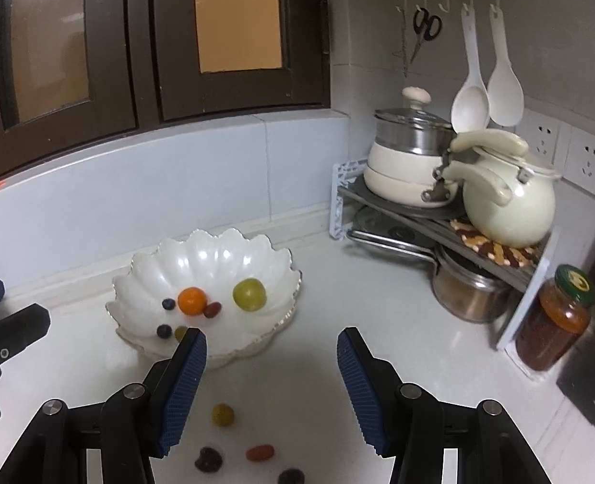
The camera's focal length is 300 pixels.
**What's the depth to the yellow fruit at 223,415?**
10.7 inches or so.

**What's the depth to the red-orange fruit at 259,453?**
9.6 inches or so.

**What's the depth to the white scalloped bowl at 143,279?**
17.2 inches or so.

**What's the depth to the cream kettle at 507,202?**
10.8 inches or so.

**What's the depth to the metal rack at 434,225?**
16.4 inches or so.

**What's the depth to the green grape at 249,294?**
16.2 inches or so.

